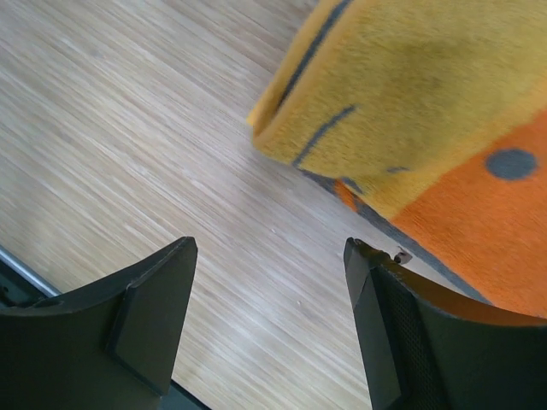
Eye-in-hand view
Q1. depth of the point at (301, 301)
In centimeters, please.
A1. 22.2 cm

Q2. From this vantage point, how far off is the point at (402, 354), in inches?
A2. 3.3 in

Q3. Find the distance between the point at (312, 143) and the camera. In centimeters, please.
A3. 14.0 cm

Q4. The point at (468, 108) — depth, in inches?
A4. 4.6 in

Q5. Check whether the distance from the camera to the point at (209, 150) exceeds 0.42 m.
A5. no

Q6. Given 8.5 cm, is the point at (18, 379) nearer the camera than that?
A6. yes

